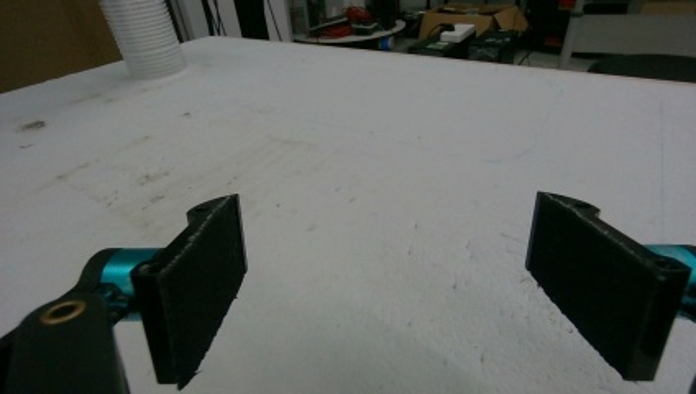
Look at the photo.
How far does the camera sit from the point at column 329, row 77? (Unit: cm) That's 39.3 cm.
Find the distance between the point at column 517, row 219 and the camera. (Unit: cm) The point at column 517, row 219 sits about 18.7 cm away.
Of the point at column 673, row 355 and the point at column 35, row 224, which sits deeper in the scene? The more distant is the point at column 35, row 224.
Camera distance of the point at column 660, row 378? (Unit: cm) Its depth is about 12.0 cm.
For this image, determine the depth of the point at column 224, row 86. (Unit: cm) Depth: 40.4 cm.
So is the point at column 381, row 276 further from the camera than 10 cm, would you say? Yes
